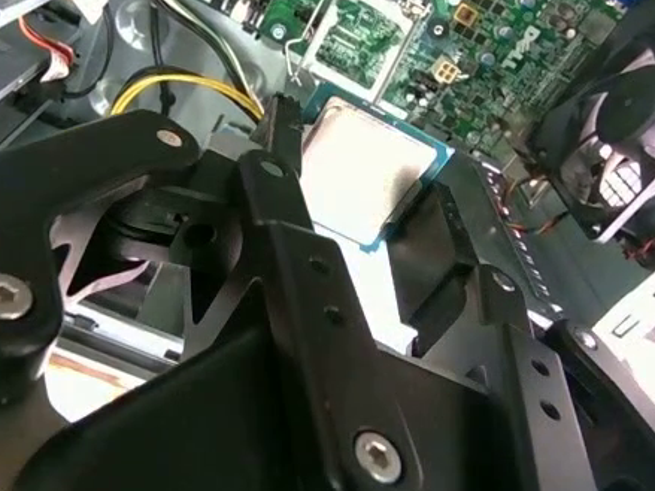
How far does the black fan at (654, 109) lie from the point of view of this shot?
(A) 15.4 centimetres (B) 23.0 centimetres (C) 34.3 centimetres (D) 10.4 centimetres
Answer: (B)
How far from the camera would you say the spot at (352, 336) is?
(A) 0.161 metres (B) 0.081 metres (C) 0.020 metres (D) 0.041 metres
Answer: (B)
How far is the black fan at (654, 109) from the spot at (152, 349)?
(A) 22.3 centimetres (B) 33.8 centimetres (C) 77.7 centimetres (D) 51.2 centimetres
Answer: (A)
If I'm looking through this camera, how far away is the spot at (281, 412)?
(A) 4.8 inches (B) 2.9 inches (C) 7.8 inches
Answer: (B)
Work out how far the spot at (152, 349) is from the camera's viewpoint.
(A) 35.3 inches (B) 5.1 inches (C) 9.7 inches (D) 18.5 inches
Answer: (C)
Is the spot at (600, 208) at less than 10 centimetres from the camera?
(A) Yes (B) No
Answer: (B)
